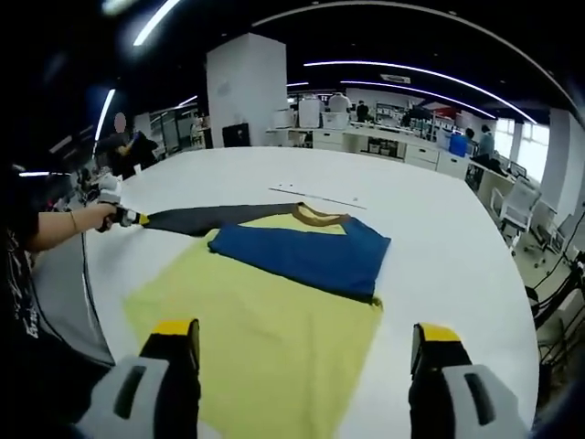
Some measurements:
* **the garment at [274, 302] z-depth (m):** 0.25
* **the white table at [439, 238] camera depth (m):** 0.35
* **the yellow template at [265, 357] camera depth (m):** 0.18
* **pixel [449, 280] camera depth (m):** 0.26
